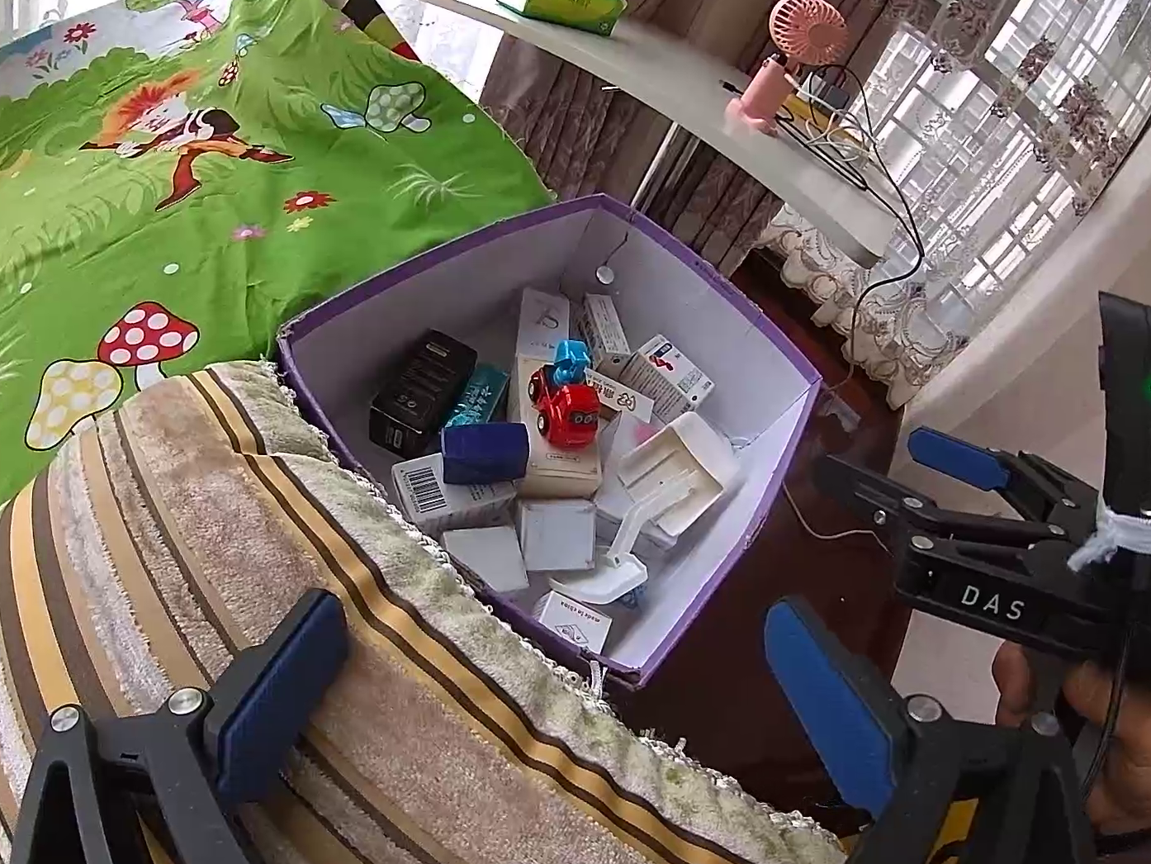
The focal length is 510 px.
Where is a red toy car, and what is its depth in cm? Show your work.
Pixel: (569, 411)
Edges: (538, 414), (597, 395)
Size in the image = √((597 − 538)² + (414 − 395)²) = 62 px
True size ≈ 3.8 cm
Distance from the camera = focal length × true size ÷ size in the image = 510 × 3.8 ÷ 62 = 31.3 cm
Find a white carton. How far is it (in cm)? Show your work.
Pixel: (656, 371)
Edges: (635, 353), (695, 408)
Size in the image = √((695 − 635)² + (408 − 353)²) = 81 px
True size ≈ 6.6 cm
Distance from the camera = focal length × true size ÷ size in the image = 510 × 6.6 ÷ 81 = 41.6 cm
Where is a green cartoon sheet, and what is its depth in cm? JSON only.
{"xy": [156, 177], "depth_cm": 25.9}
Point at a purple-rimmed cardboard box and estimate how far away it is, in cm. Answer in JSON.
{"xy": [463, 288], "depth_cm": 34.0}
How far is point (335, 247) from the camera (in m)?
0.264
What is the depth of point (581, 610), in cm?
27.5
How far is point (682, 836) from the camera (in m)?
0.093
